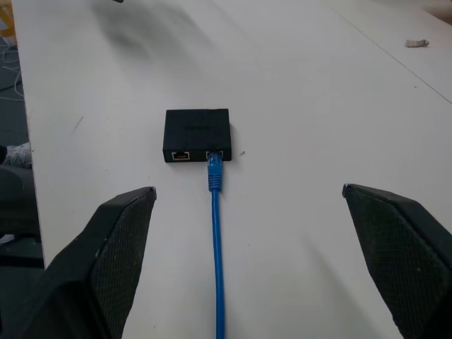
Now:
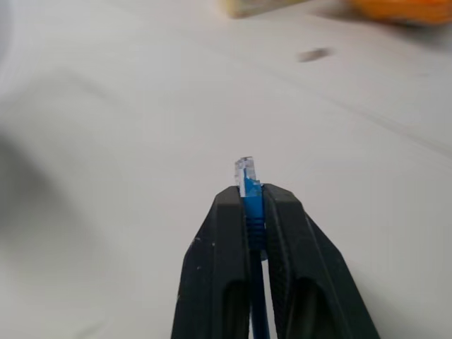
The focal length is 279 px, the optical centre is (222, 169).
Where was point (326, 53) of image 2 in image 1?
[427, 45]
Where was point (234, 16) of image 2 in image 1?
out of view
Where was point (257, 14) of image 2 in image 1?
out of view
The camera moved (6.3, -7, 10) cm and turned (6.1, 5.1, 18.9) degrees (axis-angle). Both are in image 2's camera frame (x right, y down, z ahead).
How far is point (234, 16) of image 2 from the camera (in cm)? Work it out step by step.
Same point in image 1: out of view, so can't triangulate
Estimated depth ~ 36.9 cm
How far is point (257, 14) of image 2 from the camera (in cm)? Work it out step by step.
Same point in image 1: out of view, so can't triangulate
Estimated depth ~ 36.2 cm
